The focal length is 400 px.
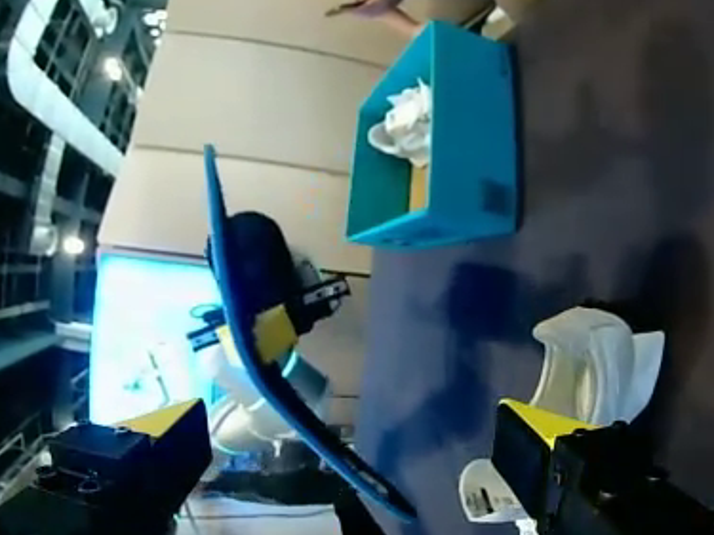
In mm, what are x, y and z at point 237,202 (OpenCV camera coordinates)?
(-659, -355, 2121)

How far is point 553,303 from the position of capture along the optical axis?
1.426 ft

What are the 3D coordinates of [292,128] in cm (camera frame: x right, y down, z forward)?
(-39.2, -84.2, 231.1)

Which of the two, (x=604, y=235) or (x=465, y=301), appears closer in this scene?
(x=604, y=235)

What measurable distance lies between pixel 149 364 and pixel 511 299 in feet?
5.74

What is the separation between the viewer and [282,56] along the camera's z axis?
228.0 centimetres

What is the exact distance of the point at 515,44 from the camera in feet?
1.71

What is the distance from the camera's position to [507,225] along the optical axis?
511 millimetres

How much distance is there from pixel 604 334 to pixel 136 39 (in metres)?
7.11

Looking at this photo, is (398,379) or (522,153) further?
(398,379)

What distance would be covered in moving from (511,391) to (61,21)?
21.038ft

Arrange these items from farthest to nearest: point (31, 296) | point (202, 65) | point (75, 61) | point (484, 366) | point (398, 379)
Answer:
1. point (31, 296)
2. point (75, 61)
3. point (202, 65)
4. point (398, 379)
5. point (484, 366)

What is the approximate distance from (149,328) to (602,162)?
74.62 inches

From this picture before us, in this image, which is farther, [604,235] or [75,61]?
[75,61]

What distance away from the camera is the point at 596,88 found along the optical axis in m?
0.37

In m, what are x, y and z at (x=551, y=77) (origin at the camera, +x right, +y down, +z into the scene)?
(0.261, -0.254, 0.448)

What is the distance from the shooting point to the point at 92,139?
4.66m

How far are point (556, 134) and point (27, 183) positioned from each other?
6.19 metres

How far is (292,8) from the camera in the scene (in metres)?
2.18

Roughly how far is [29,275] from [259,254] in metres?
6.72

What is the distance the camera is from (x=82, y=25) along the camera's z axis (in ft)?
13.58

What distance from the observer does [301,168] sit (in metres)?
2.34

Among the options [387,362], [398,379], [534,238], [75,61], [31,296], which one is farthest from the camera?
[31,296]
